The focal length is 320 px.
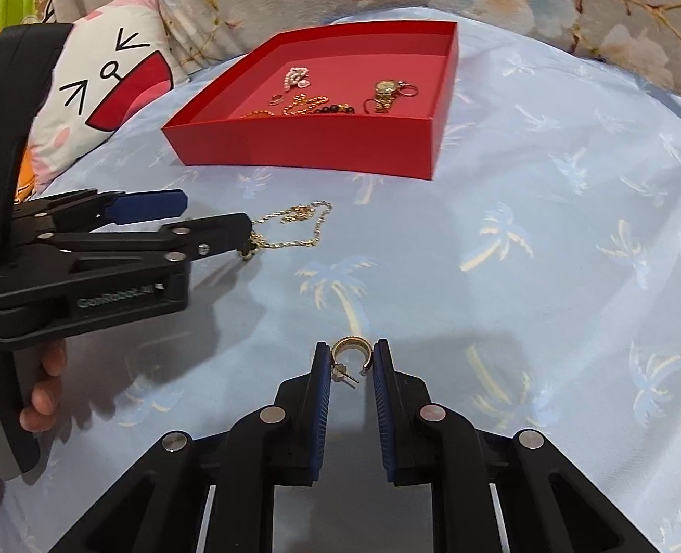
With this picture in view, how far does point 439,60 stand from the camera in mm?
301

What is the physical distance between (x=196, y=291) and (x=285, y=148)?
0.12 metres

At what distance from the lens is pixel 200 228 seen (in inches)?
5.16

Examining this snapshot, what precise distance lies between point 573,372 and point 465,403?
2.08 inches

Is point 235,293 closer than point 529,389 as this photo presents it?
No

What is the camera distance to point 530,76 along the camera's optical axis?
0.25 metres

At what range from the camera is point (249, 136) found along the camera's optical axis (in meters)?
0.22

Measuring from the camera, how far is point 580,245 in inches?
5.86

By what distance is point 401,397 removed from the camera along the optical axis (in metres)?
0.08

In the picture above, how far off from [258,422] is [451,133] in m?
0.25

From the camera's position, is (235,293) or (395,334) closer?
(395,334)

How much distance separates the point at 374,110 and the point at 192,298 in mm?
219

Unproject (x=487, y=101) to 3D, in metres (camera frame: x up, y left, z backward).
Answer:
(0.169, -0.140, -0.253)

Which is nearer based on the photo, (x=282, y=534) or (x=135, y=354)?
(x=282, y=534)

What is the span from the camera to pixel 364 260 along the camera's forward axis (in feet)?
0.55

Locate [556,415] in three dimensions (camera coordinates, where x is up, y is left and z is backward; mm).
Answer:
(-58, -87, -101)

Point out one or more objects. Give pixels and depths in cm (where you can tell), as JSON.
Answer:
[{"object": "red tray", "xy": [310, 148], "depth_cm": 21.4}, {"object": "gold hoop earring", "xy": [350, 343]}, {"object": "black clover charm", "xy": [299, 229], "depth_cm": 19.2}, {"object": "cartoon-face pillow", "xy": [102, 91]}]

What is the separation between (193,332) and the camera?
0.16 metres
